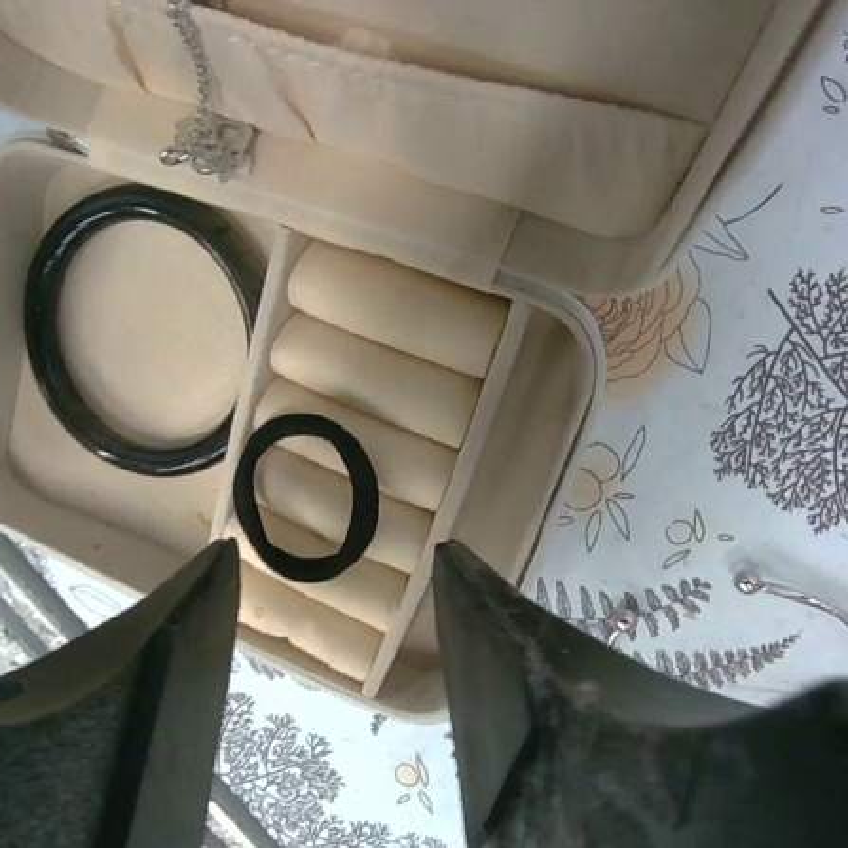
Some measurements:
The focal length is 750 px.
Sweeping sideways from the photo's centre, which direction gets you to the floral table cover at (765, 435) before you hit the edge, left or right?
right
Moving the floral table cover at (765, 435) the greatest distance sideways to touch a side border, which border, left or right, would it touch?
left
